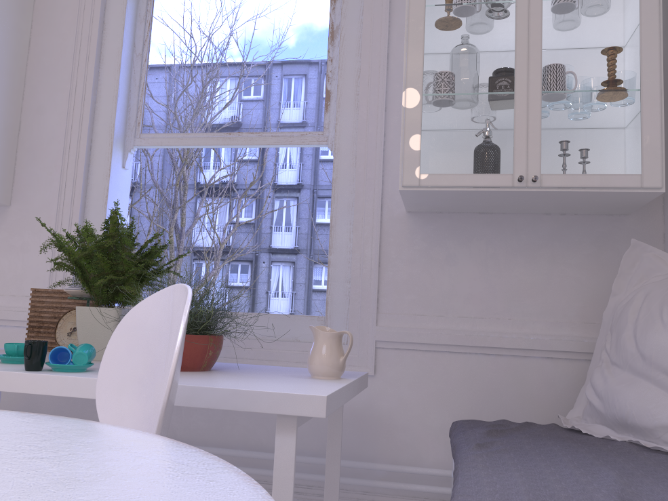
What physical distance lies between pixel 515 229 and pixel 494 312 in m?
0.33

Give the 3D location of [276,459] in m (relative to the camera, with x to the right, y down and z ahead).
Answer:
(-0.13, 0.48, 1.39)

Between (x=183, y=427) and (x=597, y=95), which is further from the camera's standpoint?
(x=183, y=427)

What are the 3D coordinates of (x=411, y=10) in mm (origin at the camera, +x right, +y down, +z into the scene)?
(270, -831, 2082)

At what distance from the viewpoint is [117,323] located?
1.93m

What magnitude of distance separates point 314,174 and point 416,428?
13.2 feet

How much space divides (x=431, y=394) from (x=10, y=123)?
2199mm

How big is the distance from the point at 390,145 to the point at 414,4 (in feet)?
1.83

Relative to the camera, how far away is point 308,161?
19.8ft

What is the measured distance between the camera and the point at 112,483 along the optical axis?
1.77ft

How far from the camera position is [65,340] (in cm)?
208

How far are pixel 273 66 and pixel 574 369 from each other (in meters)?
1.80

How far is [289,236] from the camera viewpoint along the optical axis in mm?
5962

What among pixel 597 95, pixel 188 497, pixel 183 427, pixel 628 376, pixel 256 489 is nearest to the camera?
pixel 188 497

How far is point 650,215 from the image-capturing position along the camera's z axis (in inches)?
87.8

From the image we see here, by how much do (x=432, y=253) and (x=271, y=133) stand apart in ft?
3.01

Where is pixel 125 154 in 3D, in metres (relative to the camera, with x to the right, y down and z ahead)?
(-0.98, -0.45, 2.81)

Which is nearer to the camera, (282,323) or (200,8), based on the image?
(282,323)

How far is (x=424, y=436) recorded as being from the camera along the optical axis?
7.47 feet

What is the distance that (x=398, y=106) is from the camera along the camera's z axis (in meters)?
2.46

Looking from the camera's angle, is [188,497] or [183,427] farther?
[183,427]

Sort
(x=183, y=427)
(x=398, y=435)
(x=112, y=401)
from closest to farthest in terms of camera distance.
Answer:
(x=112, y=401), (x=398, y=435), (x=183, y=427)

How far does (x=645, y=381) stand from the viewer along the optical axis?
1.75 metres
